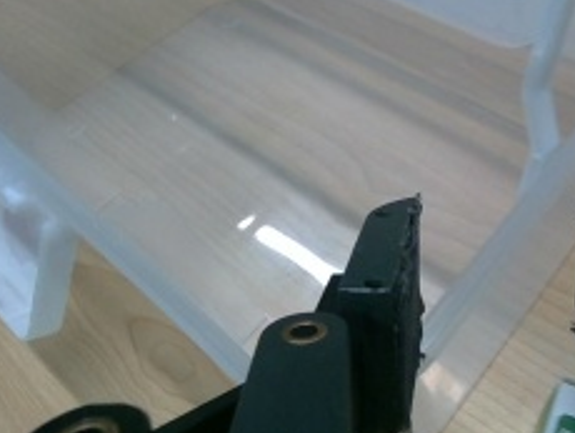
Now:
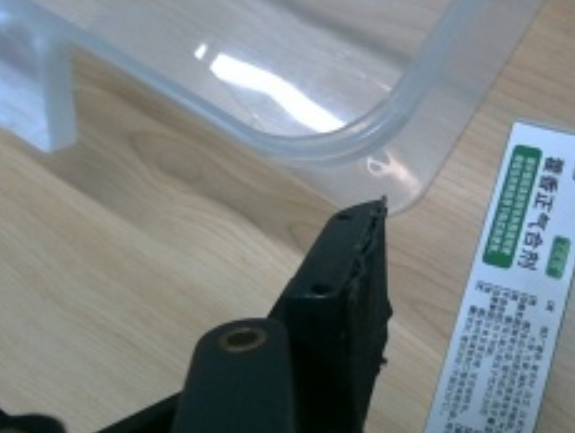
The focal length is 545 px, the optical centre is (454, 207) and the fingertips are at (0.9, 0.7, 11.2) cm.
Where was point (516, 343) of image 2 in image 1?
out of view
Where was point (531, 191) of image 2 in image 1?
out of view
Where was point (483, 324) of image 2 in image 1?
out of view
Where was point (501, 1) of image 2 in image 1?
[550, 222]
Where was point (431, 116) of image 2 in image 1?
[466, 341]
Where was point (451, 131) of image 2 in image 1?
[482, 358]
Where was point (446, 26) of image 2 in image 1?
[496, 244]
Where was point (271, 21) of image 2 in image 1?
[305, 216]
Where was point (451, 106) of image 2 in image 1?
[487, 330]
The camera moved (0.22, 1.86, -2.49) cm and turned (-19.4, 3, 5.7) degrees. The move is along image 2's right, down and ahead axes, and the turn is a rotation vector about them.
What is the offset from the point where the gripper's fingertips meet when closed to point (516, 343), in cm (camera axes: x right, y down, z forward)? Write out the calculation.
Same point in image 1: out of view, so can't triangulate
Depth ≈ 14.2 cm
Right of the camera = (x − centre x) × depth / focal length = (516 − 454) × 14.2 / 545 = 1.6 cm
Down from the camera = (y − centre y) × depth / focal length = (343 − 207) × 14.2 / 545 = 3.5 cm
From the fingertips = (right, down, depth) − fingertips = (1.6, 3.5, 14.2) − (0.9, 0.7, 11.2) = (0.7, 2.8, 3.0) cm
Is that point where the fingertips would close? no
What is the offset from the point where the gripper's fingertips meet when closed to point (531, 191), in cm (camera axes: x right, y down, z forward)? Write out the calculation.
Same point in image 1: out of view, so can't triangulate
Depth ≈ 15.2 cm
Right of the camera = (x − centre x) × depth / focal length = (531 − 454) × 15.2 / 545 = 2.1 cm
Down from the camera = (y − centre y) × depth / focal length = (191 − 207) × 15.2 / 545 = -0.4 cm
From the fingertips = (right, down, depth) − fingertips = (2.1, -0.4, 15.2) − (0.9, 0.7, 11.2) = (1.2, -1.1, 4.0) cm
Is that point where the fingertips would close? no
